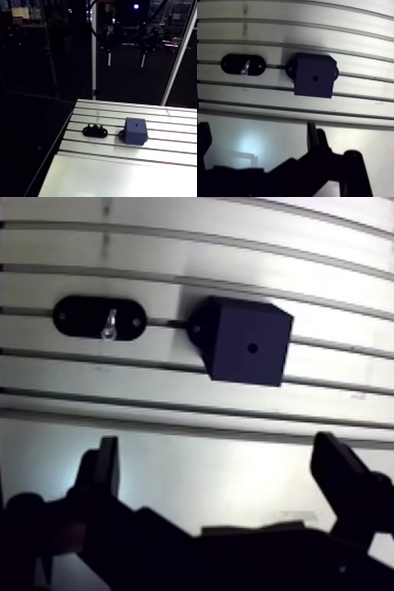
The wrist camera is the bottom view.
How wide is the black oval holder near (x=77, y=316) from the gripper's point of view? Answer in a sentence. Answer: From the image, the width of the black oval holder near (x=77, y=316) is estimated at 46mm.
If you measured the black oval holder near (x=77, y=316) with a tape, what would you get along its longest side? Answer in a sentence. Answer: The estimated length of the black oval holder near (x=77, y=316) is 105mm.
What's the range from the camera to the black oval holder near (x=77, y=316)? Answer in a sentence. Answer: Measured from the camera, the black oval holder near (x=77, y=316) is 428mm away.
Measure how far the dark blue block near (x=229, y=354) and the black oval holder near (x=77, y=316) are from each other. Answer in a sentence. Answer: Measured point to point, the dark blue block near (x=229, y=354) and the black oval holder near (x=77, y=316) are 167mm apart.
